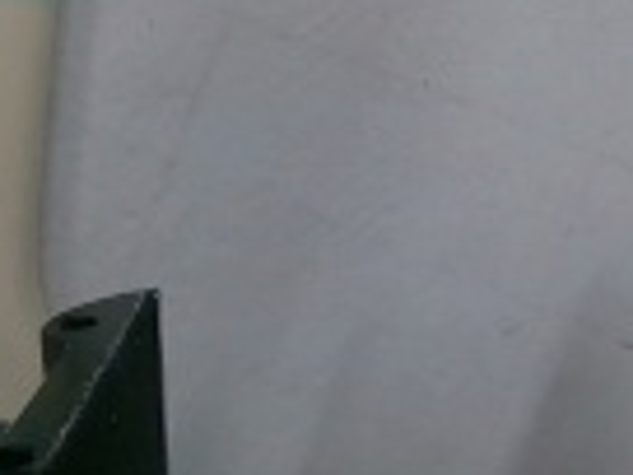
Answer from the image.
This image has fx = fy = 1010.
1. What's the distance from my viewpoint to the spot at pixel (262, 435)?
a) 20.0 centimetres
b) 7.4 centimetres
c) 4.5 centimetres
d) 12.2 centimetres
d
2. What's the distance from my viewpoint to the spoon near (2, 179)?
a) 23.3 centimetres
b) 6.7 centimetres
c) 12.5 centimetres
c
3. What's the distance from my viewpoint to the spot at pixel (169, 76)?
a) 12.7 centimetres
b) 8.7 centimetres
a
4. What's the distance from my viewpoint to the spot at pixel (165, 272)?
a) 1.4 centimetres
b) 6.0 centimetres
c) 12.4 centimetres
d) 2.9 centimetres
c
5. What's the distance from my viewpoint to the spot at pixel (211, 225)?
a) 6.8 centimetres
b) 12.5 centimetres
b
6. What's the distance from my viewpoint to the spot at pixel (174, 95)?
a) 12.7 centimetres
b) 7.4 centimetres
a
7. How far does the spot at pixel (463, 151) lie from the point of view of this shot?
a) 8.8 centimetres
b) 17.5 centimetres
c) 12.4 centimetres
d) 24.7 centimetres
c
8. Guess how far the spot at pixel (402, 430) is from the lens.
a) 12.1 centimetres
b) 26.0 centimetres
c) 5.6 centimetres
d) 55.8 centimetres
a
